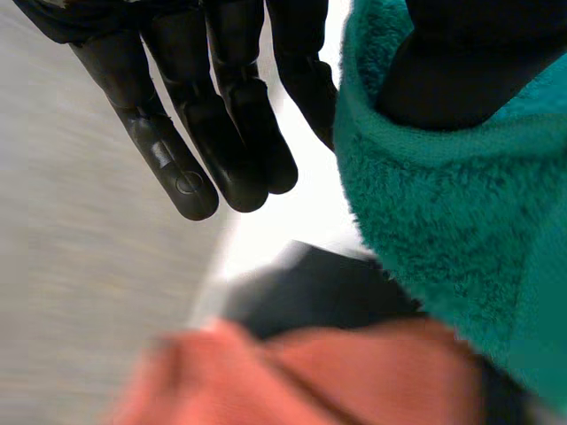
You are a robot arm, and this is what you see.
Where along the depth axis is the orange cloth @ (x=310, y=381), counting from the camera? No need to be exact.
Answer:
0.21 meters
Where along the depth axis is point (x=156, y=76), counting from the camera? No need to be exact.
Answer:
0.53 meters
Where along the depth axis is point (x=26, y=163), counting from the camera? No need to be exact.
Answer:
0.46 meters
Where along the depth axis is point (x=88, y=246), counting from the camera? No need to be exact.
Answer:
0.51 meters
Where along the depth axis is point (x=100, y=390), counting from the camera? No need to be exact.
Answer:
0.53 meters
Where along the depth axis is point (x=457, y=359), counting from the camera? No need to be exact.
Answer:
0.21 meters
